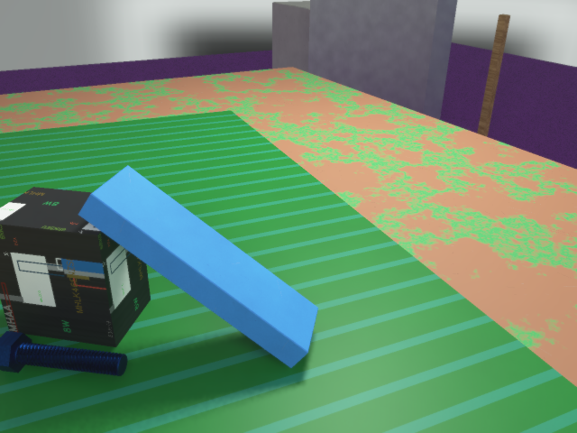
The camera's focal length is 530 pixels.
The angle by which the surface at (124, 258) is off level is 90 degrees.
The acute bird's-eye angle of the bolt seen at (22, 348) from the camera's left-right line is 8 degrees.
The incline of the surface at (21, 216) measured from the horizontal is 0 degrees.
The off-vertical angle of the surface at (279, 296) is 54 degrees.
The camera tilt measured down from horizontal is 27 degrees.
